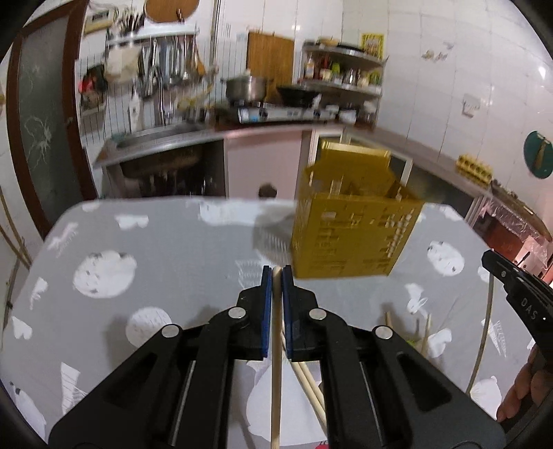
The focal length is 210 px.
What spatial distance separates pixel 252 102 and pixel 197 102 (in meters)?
0.411

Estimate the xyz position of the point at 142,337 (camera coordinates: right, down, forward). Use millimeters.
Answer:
(-153, 134, 180)

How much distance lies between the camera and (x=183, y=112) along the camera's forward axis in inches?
46.17

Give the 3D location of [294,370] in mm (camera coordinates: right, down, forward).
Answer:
(18, 153, 179)

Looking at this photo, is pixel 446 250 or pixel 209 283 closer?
pixel 209 283

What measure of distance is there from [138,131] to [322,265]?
4.346 ft

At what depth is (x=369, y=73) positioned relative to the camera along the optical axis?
1.464 m

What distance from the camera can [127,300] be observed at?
0.703ft

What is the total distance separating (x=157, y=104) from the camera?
1050 millimetres

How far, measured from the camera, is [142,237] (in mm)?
312

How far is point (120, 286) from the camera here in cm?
22.7

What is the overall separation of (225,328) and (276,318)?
49 millimetres

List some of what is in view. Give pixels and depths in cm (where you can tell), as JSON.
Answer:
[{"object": "kitchen counter", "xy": [214, 135], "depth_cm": 89.7}, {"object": "grey patterned table", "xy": [166, 249], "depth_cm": 29.8}, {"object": "wooden chopstick", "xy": [275, 363]}, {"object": "yellow slotted utensil holder", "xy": [353, 221], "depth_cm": 23.0}]

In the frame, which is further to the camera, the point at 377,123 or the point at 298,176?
the point at 377,123

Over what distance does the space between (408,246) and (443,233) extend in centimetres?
15.3

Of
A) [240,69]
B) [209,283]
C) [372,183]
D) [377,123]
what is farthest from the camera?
[377,123]

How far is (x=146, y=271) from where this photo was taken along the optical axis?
0.257 metres

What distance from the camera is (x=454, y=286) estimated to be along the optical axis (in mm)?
264
